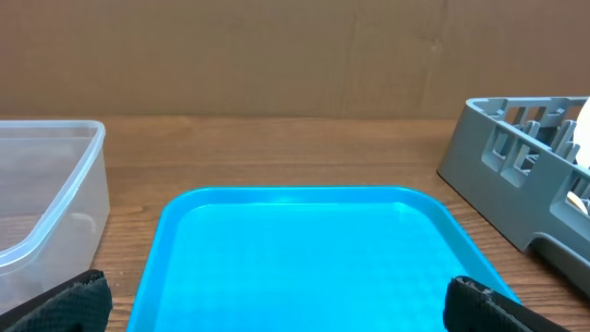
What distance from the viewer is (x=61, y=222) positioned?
222 mm

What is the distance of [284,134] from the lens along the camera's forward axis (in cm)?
55.8

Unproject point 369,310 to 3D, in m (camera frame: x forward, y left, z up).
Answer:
(0.286, -0.059, -0.116)

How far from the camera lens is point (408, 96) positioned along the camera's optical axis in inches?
25.32

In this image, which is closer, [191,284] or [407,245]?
[191,284]

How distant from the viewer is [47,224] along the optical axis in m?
0.20

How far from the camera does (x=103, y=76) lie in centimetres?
55.1

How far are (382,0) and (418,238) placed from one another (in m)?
0.38

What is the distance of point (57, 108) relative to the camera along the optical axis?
56.6cm

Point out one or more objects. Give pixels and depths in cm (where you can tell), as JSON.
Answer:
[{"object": "clear tub", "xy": [48, 185]}, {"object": "teal tray", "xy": [298, 272], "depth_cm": 31.5}]

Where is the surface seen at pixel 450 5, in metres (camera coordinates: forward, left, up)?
(0.572, -0.248, 0.256)

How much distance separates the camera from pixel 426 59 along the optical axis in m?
0.61

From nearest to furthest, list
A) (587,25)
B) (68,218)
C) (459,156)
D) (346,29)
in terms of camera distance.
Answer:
(68,218), (459,156), (346,29), (587,25)

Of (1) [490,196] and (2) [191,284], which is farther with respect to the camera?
(1) [490,196]

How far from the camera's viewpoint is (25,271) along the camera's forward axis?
0.632 feet

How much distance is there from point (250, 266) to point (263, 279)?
0.02 metres

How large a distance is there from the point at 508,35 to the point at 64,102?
755 mm

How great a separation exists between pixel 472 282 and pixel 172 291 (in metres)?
0.26
